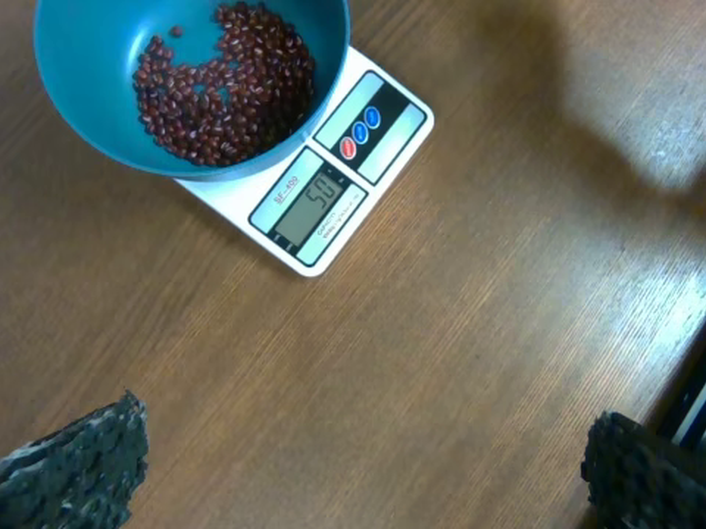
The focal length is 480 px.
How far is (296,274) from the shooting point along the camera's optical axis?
1.124 ft

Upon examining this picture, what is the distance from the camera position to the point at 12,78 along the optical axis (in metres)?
0.36

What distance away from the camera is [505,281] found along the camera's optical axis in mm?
343

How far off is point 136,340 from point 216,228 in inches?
3.73

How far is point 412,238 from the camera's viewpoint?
347 mm

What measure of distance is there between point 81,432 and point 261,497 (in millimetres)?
274

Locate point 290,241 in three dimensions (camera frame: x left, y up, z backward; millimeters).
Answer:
(42, 16, -328)

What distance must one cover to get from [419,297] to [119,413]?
268 millimetres

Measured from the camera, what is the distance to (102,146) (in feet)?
0.84

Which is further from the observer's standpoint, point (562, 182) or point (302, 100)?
point (562, 182)

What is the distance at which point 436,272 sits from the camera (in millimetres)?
344

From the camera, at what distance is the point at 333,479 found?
0.32m

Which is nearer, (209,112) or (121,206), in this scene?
(209,112)

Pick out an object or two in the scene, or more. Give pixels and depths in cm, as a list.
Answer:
- bowl (190, 81): 32.1 cm
- scale (330, 191): 33.4 cm

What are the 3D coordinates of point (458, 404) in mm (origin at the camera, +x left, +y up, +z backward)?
(-74, -98, -330)

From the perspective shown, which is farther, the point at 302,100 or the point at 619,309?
the point at 619,309

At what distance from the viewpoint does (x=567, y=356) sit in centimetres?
33.5

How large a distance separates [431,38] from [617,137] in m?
0.16
